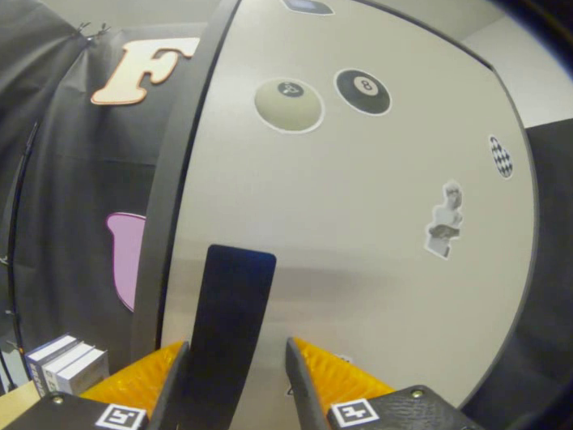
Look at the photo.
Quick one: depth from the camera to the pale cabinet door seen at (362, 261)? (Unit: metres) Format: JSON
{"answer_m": 0.141}

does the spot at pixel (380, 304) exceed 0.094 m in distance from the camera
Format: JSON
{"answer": true}

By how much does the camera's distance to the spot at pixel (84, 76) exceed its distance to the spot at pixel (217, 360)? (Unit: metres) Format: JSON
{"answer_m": 0.392}

